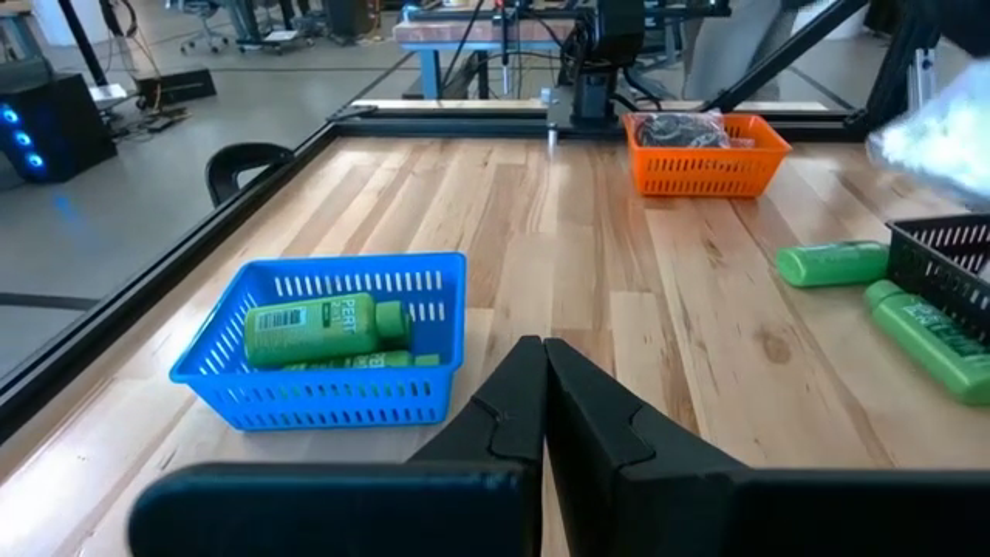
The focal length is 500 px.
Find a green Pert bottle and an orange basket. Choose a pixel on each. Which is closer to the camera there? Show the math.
Green Pert bottle: at (320, 330), depth ~ 30.8 cm
Orange basket: at (675, 170), depth ~ 51.2 cm
Comparison: 30.8 < 51.2
Closer: green Pert bottle
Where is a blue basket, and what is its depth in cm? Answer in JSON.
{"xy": [266, 399], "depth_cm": 27.7}
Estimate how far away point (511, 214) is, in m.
0.52
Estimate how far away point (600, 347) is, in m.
0.35
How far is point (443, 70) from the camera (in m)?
2.36
